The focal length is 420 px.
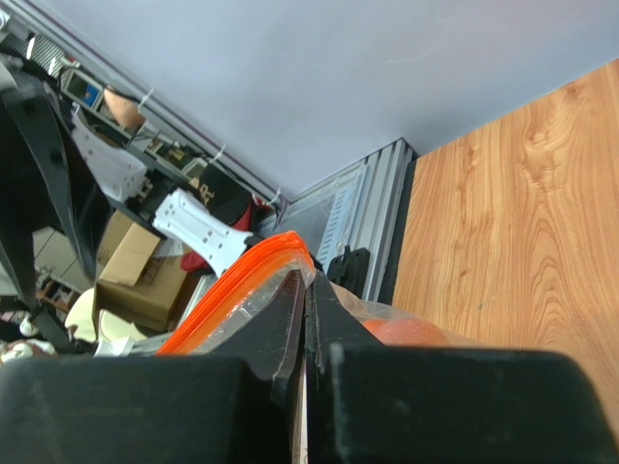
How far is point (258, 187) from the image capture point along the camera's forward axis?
817 mm

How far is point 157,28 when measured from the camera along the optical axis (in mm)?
621

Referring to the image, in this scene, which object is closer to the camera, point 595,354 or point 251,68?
point 595,354

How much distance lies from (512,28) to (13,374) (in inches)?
22.35

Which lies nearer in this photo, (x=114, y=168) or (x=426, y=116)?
(x=114, y=168)

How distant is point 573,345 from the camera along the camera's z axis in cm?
29.8

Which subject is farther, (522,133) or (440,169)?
(440,169)

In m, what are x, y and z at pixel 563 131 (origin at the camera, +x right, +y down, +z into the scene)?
(0.256, -0.101, 0.417)

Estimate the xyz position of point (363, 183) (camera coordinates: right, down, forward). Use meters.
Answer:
(0.087, -0.077, 0.664)

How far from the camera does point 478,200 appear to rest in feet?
1.49

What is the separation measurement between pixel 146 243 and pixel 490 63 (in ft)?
3.60

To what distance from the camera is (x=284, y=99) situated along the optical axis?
662 millimetres

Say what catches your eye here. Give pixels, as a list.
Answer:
- orange-red round fruit [401, 332]
- strip [232, 290]

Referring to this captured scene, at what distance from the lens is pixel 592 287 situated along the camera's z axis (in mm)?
310

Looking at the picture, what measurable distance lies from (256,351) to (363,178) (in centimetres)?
61.8

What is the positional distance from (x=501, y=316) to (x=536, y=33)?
33.3 cm

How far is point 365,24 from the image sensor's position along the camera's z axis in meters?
0.53

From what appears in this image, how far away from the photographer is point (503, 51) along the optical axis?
1.636ft
